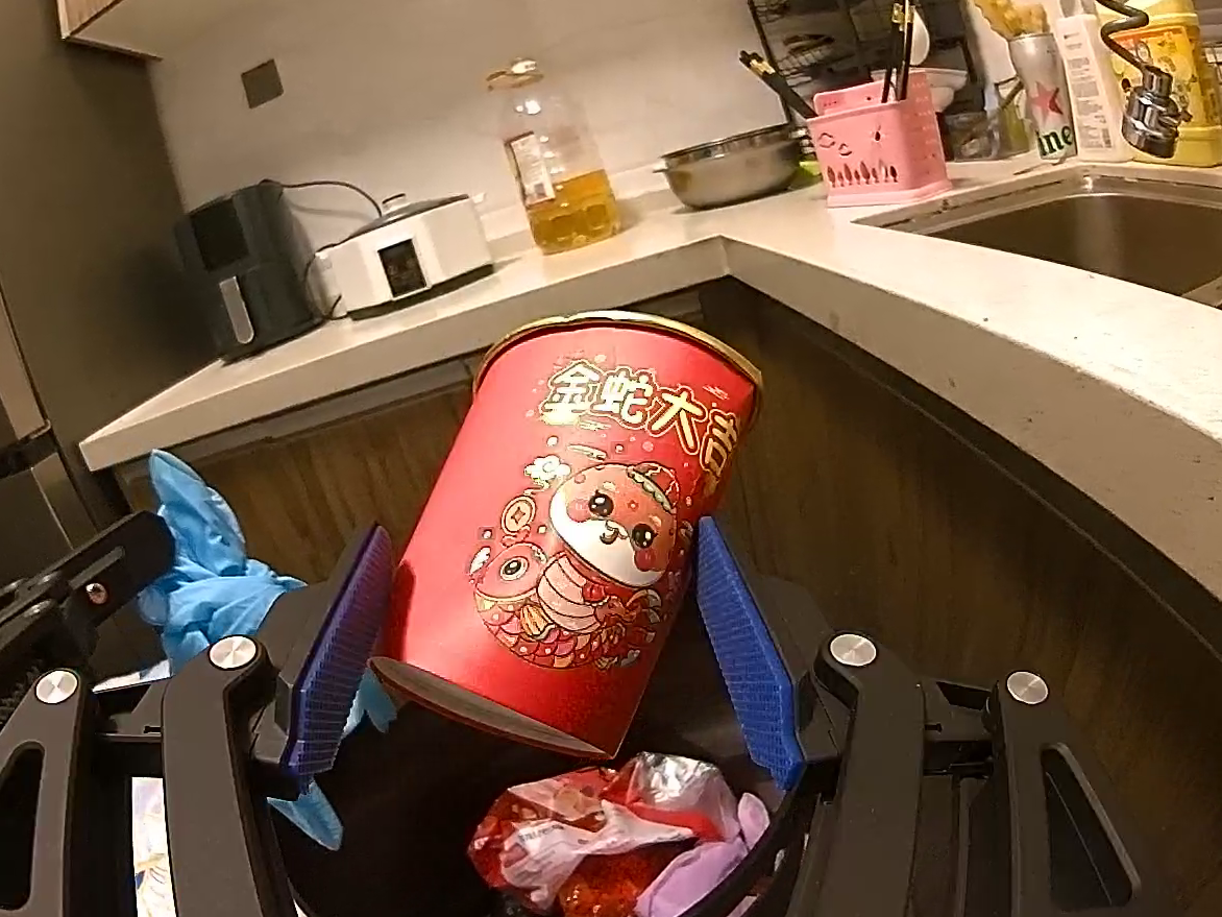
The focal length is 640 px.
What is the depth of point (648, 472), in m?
0.12
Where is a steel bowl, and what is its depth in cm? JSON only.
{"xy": [742, 167], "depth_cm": 96.8}
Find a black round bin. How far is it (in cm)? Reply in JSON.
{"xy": [400, 892], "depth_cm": 24.3}
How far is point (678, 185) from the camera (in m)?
1.05
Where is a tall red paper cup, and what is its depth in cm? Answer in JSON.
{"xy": [539, 585], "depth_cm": 10.2}
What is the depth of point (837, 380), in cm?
50.6
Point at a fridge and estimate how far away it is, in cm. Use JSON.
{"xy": [29, 313], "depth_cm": 73.6}
